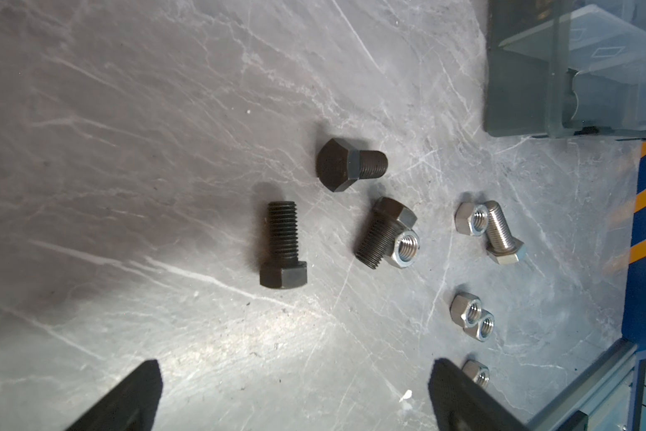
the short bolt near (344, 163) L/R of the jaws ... Right.
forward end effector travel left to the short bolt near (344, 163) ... 7.7 centimetres.
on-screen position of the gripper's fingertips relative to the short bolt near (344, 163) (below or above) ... Below.
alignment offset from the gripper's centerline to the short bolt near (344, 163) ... 2.4 centimetres right; 4.6 centimetres up.
